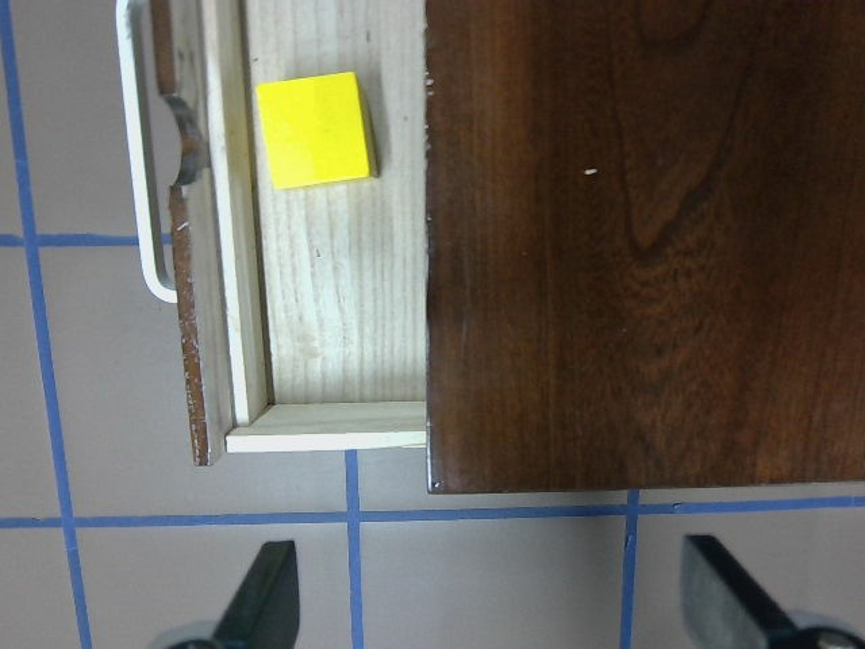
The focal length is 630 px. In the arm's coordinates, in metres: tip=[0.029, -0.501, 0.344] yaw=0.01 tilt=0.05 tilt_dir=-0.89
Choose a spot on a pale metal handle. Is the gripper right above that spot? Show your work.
Pale metal handle: at (157, 277)
Spot straight below the gripper: (454, 403)
Offset right in the image ≈ -0.157 m
Offset up in the image ≈ 0.060 m
Image right, in the arm's axes = (cos(yaw), sin(yaw)) = (cos(0.01), sin(0.01)) = (1.000, 0.010)
Image up, in the arm's axes = (-sin(yaw), cos(yaw)) = (-0.010, 1.000)
Move = offset right × image right + offset up × image up = -0.157 × (1.000, 0.010) + 0.060 × (-0.010, 1.000) = (-0.158, 0.058) m
Target = tip + move = (0.029, -0.501) + (-0.158, 0.058) = (-0.129, -0.443) m
Distance to move = √((-0.158)² + 0.058²) = 0.168 m
Lined up (within 0.02 m)? 0.168 ≥ 0.02, so no
